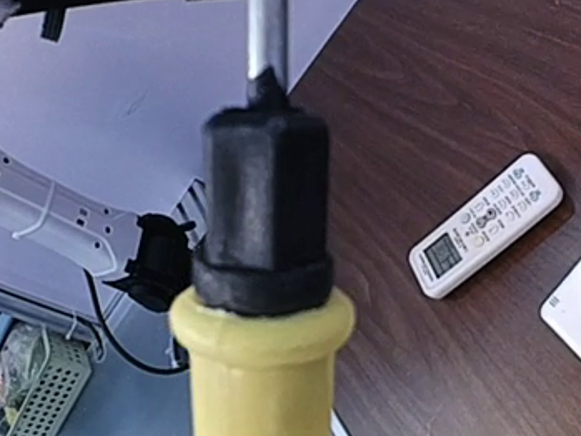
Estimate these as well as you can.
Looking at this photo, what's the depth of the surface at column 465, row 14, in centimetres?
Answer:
It's 53.6 cm away.
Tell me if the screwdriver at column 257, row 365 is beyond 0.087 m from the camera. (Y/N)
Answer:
N
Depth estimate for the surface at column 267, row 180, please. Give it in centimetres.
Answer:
Somewhere near 4.9 cm.
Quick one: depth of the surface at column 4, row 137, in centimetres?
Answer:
Looks like 65.5 cm.
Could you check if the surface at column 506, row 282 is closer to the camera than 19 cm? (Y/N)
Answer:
N
